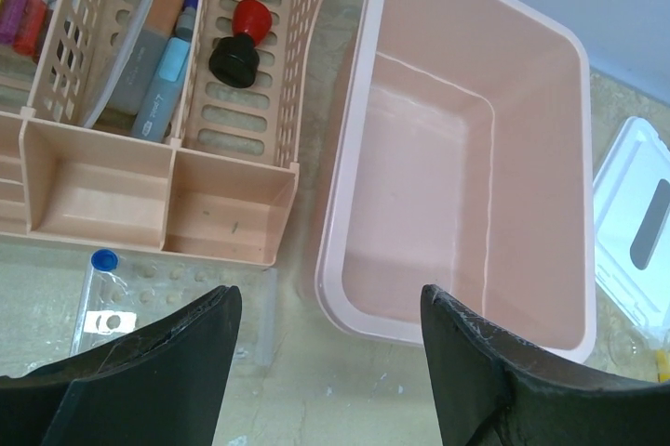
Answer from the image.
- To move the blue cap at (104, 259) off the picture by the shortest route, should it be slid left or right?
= left
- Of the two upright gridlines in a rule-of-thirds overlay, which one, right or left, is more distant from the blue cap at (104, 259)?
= right
